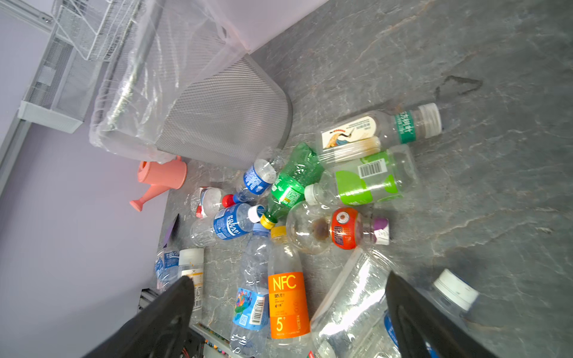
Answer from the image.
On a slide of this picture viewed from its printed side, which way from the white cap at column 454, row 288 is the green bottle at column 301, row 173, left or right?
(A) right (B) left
B
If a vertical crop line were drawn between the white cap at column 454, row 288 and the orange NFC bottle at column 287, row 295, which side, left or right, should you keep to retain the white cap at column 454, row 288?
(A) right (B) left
A
